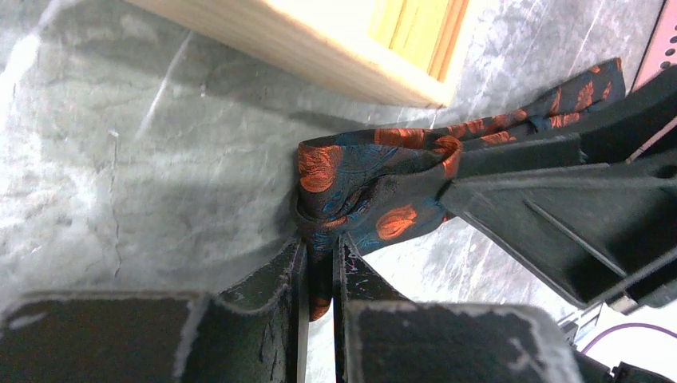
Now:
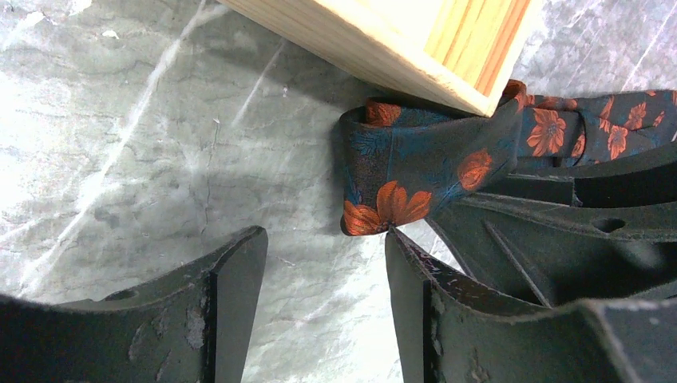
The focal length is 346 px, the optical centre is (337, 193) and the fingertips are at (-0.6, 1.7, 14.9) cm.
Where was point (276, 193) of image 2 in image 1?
[209, 214]
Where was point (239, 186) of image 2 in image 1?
[159, 211]
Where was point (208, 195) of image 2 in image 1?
[117, 227]
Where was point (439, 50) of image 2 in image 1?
[383, 35]
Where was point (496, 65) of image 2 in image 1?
[448, 46]
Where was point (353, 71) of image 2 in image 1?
[281, 63]
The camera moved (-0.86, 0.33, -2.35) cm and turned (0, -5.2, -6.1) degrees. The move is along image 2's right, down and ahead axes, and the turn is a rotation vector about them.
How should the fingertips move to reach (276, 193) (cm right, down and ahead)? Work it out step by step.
In image 1: (209, 214)
Lens distortion: small
Corrected for the turn = (209, 214) rotated by (0, 5.2, 6.1) degrees = (242, 202)
Parallax in x = 242 - 276 = -34 px
Pixels from centre = 242 - 337 = -95 px
Depth = (focal length * move right - pixels from centre * move ahead) / parallax = (346 * (-0.86) - (-95) * (-2.35)) / (-34) = (-297.56 - 223.25) / (-34) = -520.81 / (-34) = 15.3 cm
Right of the camera = (x - centre x) * depth / focal length = (276 - 337) * 15.3 / 346 = -2.7 cm
Down from the camera = (y - centre y) * depth / focal length = (193 - 193) * 15.3 / 346 = 0.0 cm
Offset = (right, down, depth) - fingertips = (-2.7, 0.0, 15.3) - (-0.6, 1.7, 14.9) = (-2.1, -1.7, 0.4) cm
Is that point where the fingertips would close? no
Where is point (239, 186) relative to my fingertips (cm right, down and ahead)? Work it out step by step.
In image 1: (159, 211)
Lens distortion: small
Corrected for the turn = (159, 211) rotated by (0, 5.2, 6.1) degrees = (196, 194)
Parallax in x = 196 - 239 = -43 px
Pixels from centre = 196 - 337 = -141 px
Depth = (focal length * move right - pixels from centre * move ahead) / parallax = (346 * (-0.86) - (-141) * (-2.35)) / (-43) = (-297.56 - 331.35) / (-43) = -628.91 / (-43) = 14.6 cm
Right of the camera = (x - centre x) * depth / focal length = (239 - 337) * 14.6 / 346 = -4.1 cm
Down from the camera = (y - centre y) * depth / focal length = (186 - 193) * 14.6 / 346 = -0.3 cm
Offset = (right, down, depth) - fingertips = (-4.1, -0.3, 14.6) - (-0.6, 1.7, 14.9) = (-3.5, -2.0, -0.3) cm
Is that point where the fingertips would close? maybe
